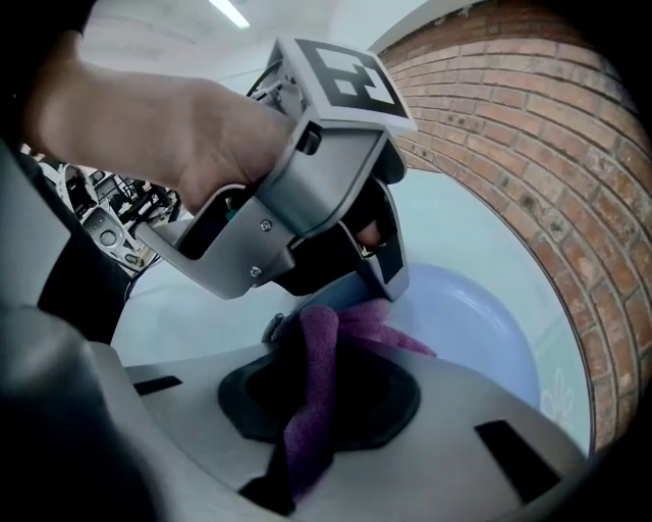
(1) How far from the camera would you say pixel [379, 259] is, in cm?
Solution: 10.1 cm.
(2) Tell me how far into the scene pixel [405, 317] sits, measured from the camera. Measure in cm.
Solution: 12.4 cm.
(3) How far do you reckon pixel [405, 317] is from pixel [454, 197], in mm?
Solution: 382 mm.
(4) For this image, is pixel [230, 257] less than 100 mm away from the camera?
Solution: Yes.
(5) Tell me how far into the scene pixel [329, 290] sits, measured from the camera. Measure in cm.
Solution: 11.6 cm.
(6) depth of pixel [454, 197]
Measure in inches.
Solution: 12.2 in.
